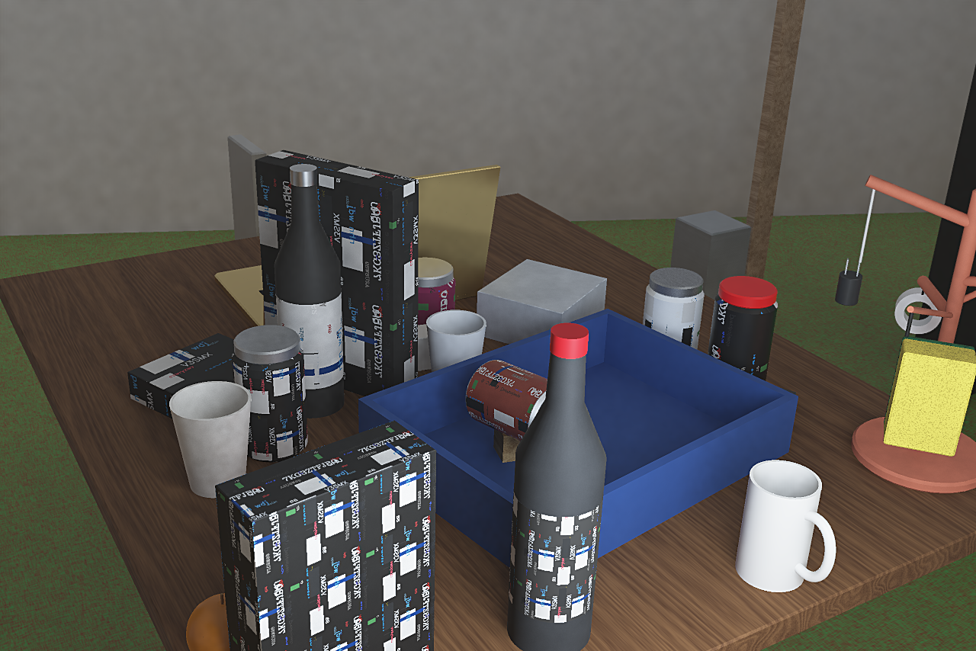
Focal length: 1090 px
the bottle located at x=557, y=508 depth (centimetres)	89
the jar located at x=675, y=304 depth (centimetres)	140
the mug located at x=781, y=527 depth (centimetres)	102
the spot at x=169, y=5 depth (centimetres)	348
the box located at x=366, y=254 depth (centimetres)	128
